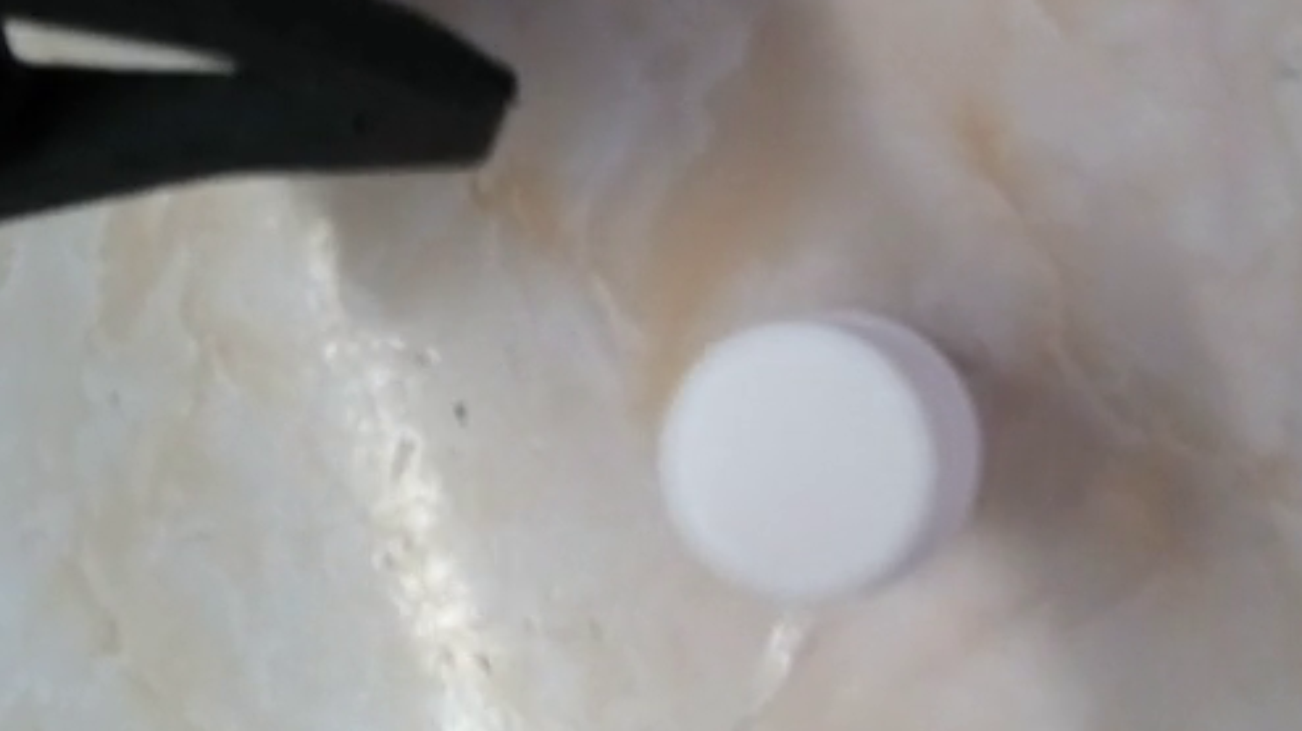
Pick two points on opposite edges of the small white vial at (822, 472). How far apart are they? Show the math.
Physical span ≈ 2.8 cm
Edge pixels: (803, 322), (839, 598)
Span in pixels = √((839 - 803)² + (598 - 322)²) = 278 px
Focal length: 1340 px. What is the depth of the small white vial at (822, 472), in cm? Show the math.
Depth = focal length × physical span / span in pixels = 1340 × 2.8 / 278 = 13.5 cm
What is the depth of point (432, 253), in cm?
20.9
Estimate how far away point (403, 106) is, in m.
0.140
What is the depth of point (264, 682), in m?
0.200
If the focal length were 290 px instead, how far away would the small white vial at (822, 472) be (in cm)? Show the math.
Depth = focal length × physical span / span in pixels = 290 × 2.8 / 278 = 2.9 cm
